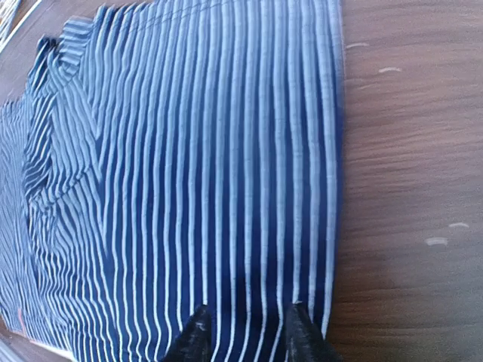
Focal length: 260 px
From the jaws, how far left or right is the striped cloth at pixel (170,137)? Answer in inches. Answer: left: 1.5
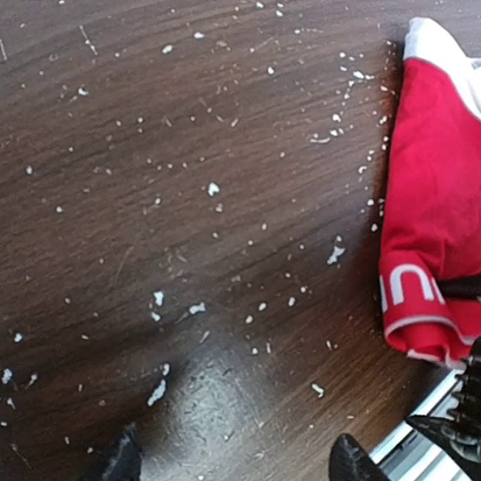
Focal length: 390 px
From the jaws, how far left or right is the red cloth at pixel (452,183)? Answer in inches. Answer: right: 4.9
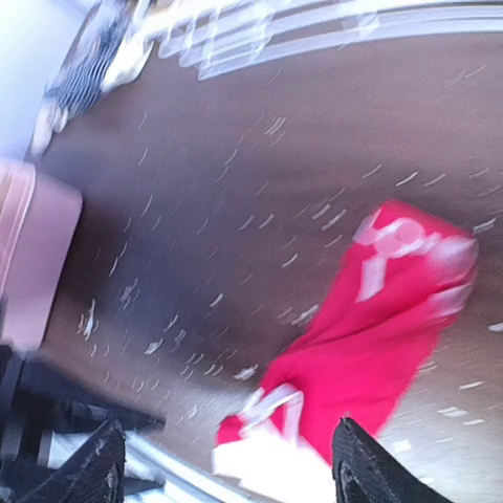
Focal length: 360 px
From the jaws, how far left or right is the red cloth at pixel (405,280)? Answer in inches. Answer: right: 4.4
